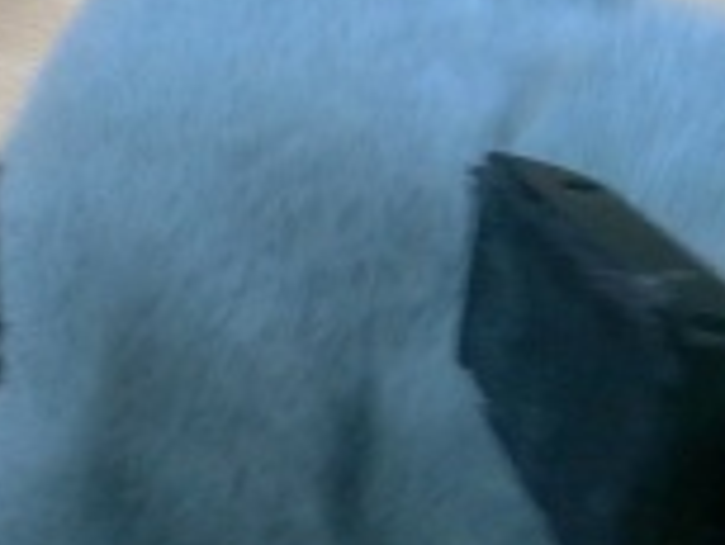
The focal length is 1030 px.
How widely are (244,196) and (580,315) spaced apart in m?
0.039

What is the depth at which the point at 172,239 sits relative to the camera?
0.106 metres

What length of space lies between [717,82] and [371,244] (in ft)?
0.142

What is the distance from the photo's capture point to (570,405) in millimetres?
84

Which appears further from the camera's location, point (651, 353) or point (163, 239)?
point (163, 239)

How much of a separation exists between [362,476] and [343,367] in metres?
0.011

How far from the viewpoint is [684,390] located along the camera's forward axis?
2.91 inches

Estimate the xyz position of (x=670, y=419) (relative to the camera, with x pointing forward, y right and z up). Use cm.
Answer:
(7.5, 1.9, -0.9)

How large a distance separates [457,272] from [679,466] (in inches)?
1.45

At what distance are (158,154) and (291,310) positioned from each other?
0.95 inches

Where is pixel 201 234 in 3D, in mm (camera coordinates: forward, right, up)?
(106, -17, 4)

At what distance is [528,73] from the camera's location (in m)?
0.123

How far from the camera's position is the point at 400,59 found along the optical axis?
122mm

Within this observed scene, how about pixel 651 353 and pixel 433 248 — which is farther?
pixel 433 248

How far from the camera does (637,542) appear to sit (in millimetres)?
76

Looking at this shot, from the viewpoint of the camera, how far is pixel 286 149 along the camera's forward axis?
4.35 inches

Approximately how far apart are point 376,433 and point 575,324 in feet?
0.094

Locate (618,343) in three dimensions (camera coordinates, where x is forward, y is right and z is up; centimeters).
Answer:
(7.8, 1.7, -0.5)

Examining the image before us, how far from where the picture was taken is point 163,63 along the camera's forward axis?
0.118m

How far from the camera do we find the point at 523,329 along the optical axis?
9.0 centimetres
